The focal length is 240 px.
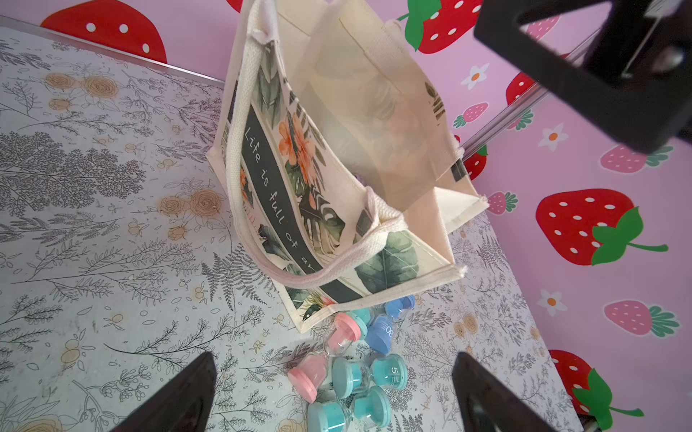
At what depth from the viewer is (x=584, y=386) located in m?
0.560

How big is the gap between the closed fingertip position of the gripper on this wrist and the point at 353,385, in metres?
0.259

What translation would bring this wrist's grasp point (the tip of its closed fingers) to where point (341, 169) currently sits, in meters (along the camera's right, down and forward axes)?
(0.002, -0.084, 0.065)

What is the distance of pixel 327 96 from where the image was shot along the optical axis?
0.263 metres

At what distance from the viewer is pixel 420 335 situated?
0.422 metres

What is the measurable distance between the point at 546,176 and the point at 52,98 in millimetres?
988

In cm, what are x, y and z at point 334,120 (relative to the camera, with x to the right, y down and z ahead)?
(-0.3, -11.1, 27.8)

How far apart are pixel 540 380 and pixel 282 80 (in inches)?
27.70

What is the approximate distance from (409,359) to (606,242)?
0.537 m

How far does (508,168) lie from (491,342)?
485mm

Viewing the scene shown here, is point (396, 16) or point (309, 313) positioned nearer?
point (309, 313)

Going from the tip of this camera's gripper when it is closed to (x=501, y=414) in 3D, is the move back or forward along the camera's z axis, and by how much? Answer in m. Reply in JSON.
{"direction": "back", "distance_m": 0.029}

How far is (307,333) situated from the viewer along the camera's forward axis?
34.2cm

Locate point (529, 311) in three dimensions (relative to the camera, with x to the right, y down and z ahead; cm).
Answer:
(51.7, 22.2, 64.8)

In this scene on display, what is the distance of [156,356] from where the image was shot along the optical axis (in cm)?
26.2

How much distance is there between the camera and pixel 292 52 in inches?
9.21

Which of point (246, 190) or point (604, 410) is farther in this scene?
point (604, 410)

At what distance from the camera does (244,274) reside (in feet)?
1.103

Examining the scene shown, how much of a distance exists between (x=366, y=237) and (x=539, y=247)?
0.710m

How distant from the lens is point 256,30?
0.174 meters

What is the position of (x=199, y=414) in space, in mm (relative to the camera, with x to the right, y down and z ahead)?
(-47, 61, 83)

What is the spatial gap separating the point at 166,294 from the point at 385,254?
0.267 m

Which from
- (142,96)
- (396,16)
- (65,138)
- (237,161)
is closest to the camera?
(237,161)

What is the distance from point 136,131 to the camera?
35.1 centimetres

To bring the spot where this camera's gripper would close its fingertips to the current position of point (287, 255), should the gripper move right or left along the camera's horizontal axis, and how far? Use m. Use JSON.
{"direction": "left", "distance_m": 0.059}

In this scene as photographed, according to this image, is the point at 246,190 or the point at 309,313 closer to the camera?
the point at 246,190

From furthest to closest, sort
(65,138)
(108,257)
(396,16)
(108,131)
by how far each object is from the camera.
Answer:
(396,16), (108,131), (65,138), (108,257)
